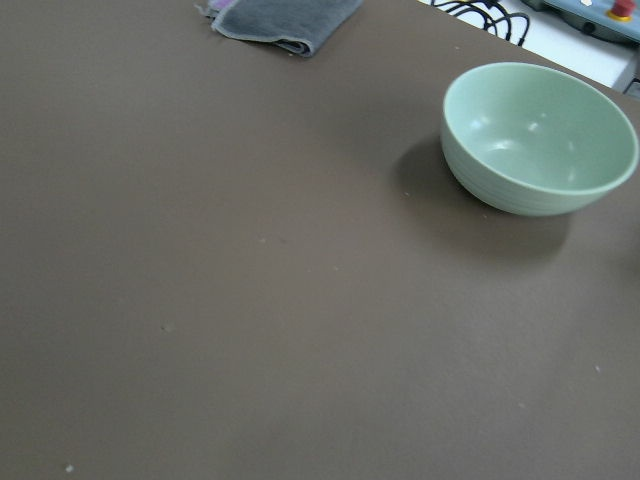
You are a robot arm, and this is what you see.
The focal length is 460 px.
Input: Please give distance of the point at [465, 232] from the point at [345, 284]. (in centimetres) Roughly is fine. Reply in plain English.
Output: Going straight from the point at [465, 232] to the point at [345, 284] covers 10 cm.
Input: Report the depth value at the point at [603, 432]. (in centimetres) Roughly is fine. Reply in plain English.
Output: The range from the camera to the point at [603, 432] is 25 cm.
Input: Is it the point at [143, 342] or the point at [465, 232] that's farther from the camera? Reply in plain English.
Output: Between the point at [143, 342] and the point at [465, 232], the more distant from the lens is the point at [465, 232].
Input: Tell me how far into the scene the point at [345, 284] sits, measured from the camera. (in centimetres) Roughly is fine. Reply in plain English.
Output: In this image, the depth of the point at [345, 284] is roughly 30 cm.
